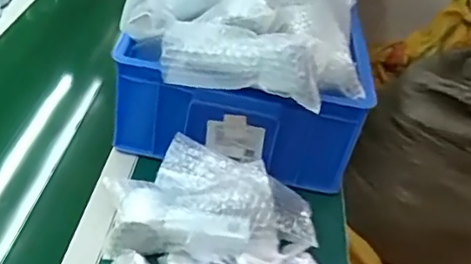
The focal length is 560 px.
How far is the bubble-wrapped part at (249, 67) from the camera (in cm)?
69.9
